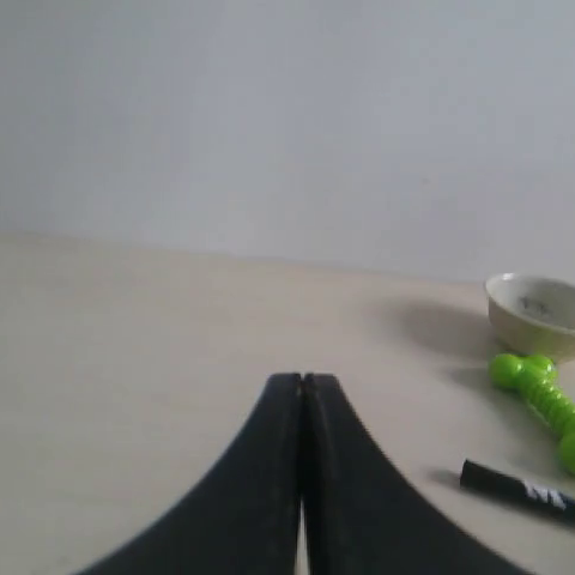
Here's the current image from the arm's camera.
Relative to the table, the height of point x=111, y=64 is 201mm.
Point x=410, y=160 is 141mm above the table.
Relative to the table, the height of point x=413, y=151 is 151mm.
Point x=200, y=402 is 0mm above the table.
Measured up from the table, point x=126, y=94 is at 173mm.
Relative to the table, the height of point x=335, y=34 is 259mm.
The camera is 289mm above the table.
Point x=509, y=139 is 176mm above the table.
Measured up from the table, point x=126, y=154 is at 108mm.
